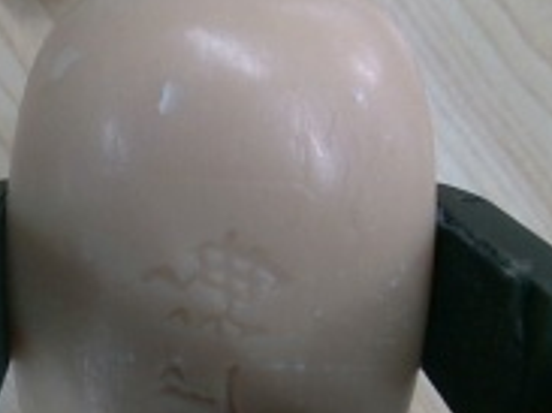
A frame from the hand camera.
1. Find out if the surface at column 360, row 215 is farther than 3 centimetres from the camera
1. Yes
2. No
1
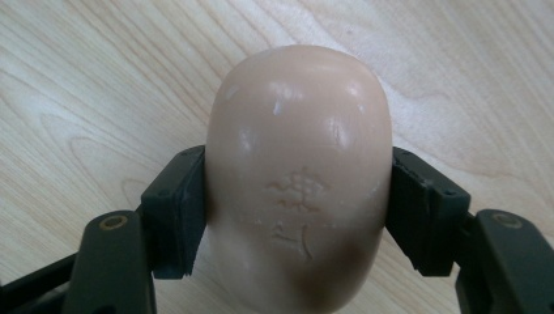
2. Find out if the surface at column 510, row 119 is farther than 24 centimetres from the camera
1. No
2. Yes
1
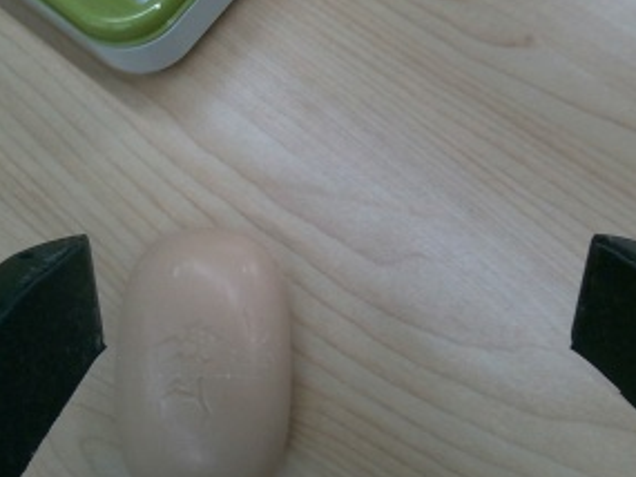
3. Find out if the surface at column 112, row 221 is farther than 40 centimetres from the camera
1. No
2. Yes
1
